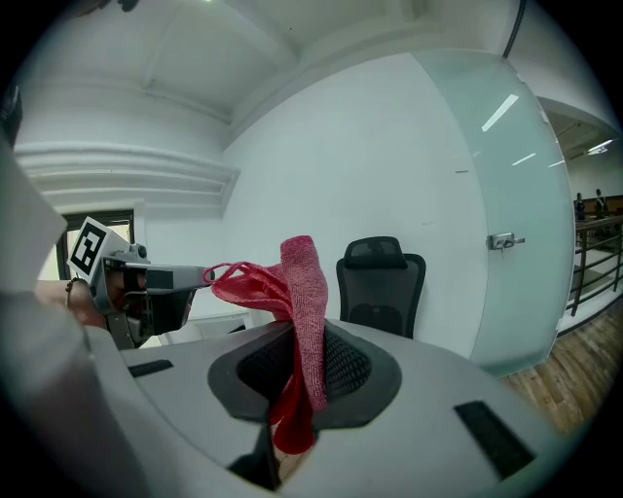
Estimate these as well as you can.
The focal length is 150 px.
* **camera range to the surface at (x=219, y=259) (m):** 1.731
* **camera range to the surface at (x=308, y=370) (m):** 0.084
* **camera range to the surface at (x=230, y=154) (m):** 1.611
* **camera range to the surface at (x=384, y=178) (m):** 0.817
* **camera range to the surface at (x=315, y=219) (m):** 1.089
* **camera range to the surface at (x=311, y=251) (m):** 0.101
